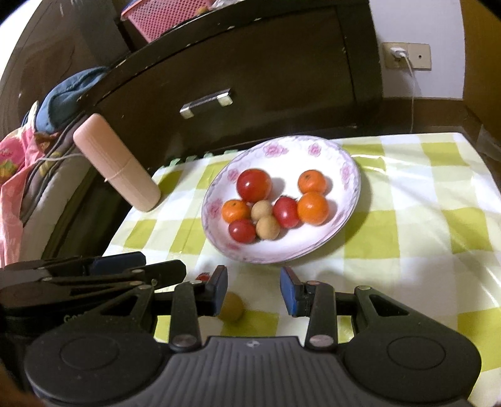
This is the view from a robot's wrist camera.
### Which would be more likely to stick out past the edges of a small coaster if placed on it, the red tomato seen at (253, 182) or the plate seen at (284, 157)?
the plate

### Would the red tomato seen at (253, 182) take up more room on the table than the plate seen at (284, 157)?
no

